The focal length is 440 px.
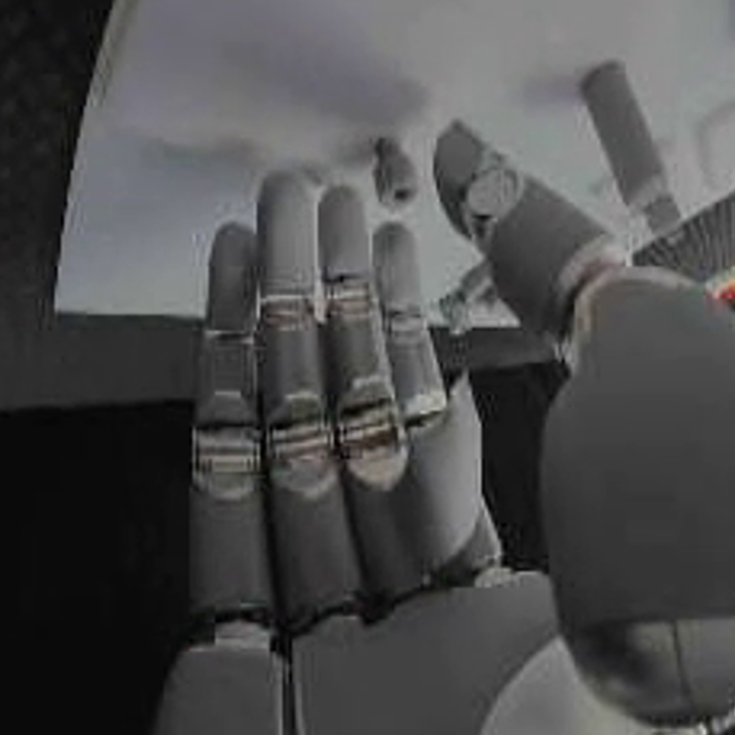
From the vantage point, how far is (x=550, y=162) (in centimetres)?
16.7

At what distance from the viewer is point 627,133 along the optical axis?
10.2 centimetres

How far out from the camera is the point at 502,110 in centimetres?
13.0

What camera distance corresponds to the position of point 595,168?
180mm

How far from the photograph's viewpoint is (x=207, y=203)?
141 millimetres

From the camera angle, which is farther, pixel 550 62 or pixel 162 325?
pixel 162 325

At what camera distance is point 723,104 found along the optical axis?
0.145m

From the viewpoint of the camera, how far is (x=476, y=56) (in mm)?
107

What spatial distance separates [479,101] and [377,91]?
1.38 inches

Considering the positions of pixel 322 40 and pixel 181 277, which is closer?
pixel 322 40

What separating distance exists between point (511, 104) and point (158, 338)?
8.17 inches

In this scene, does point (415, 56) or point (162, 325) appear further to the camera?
point (162, 325)

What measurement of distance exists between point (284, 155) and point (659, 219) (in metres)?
0.219

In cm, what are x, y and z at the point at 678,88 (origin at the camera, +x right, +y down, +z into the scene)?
(12.2, -9.4, 13.0)

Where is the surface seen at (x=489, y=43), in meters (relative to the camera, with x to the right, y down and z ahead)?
(0.030, -0.072, 0.103)

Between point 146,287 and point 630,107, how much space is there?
0.190 meters

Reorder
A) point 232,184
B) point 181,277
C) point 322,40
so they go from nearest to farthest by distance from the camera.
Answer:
point 322,40 < point 232,184 < point 181,277

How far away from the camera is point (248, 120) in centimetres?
11.3

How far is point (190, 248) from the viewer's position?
0.163m

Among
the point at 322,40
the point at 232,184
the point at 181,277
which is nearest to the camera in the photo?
the point at 322,40

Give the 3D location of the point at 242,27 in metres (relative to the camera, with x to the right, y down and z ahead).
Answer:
(-0.032, -0.059, 0.087)

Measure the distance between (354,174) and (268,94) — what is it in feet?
0.149

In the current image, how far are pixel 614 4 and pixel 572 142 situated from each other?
0.066m
